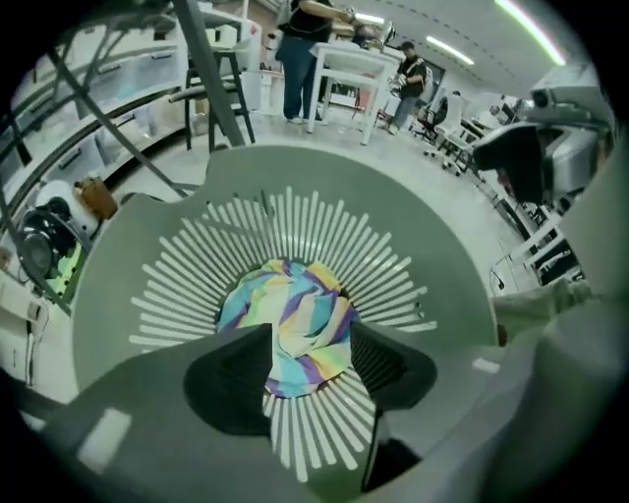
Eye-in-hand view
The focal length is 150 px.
**Question:** What depth would a depth sensor at the camera report for the cloth located at <294, 323>?
**Answer:** Approximately 266 millimeters

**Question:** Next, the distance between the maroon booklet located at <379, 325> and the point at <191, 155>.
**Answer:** Can't see any maroon booklet

